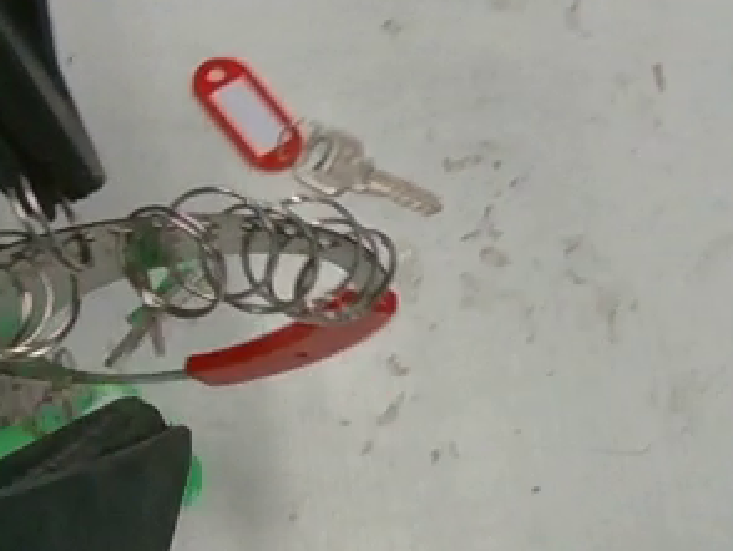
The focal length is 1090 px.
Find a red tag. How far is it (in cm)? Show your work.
Pixel: (243, 108)
Endpoints: (203, 63), (292, 164)
Size in pixels = √((292 − 203)² + (164 − 63)²) = 135 px
Actual size ≈ 5.0 cm
Depth = focal length × actual size / size in pixels = 1090 × 5.0 / 135 = 40.4 cm
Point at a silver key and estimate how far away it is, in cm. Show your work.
Pixel: (337, 170)
Endpoints: (305, 152), (439, 206)
Size in pixels = √((439 − 305)² + (206 − 152)²) = 144 px
Actual size ≈ 5.1 cm
Depth = focal length × actual size / size in pixels = 1090 × 5.1 / 144 = 38.6 cm
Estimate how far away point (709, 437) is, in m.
0.389
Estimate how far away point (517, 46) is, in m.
0.428
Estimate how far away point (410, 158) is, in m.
0.397
